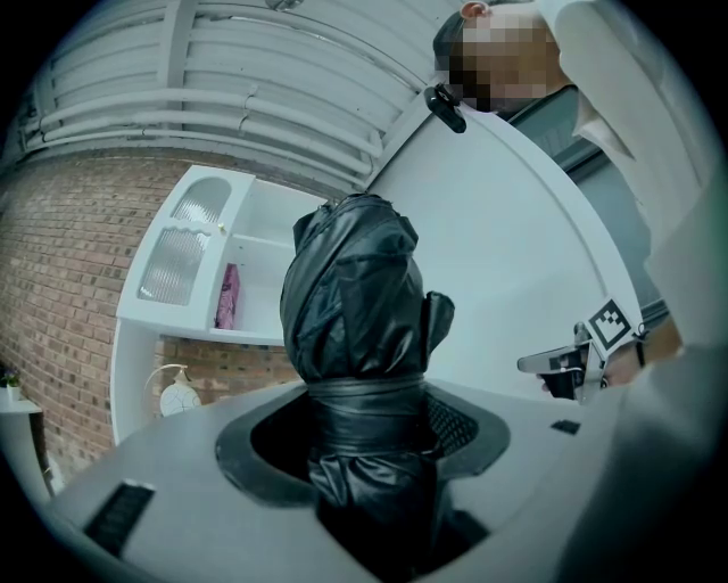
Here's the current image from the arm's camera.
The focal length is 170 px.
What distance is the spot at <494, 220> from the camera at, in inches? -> 23.3 inches
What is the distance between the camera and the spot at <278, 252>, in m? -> 0.611 metres
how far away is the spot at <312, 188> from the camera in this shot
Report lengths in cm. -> 122.0 centimetres
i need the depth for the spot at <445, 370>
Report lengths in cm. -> 71.1 centimetres
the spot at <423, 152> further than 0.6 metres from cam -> yes
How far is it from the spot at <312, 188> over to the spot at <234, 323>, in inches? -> 45.3 inches
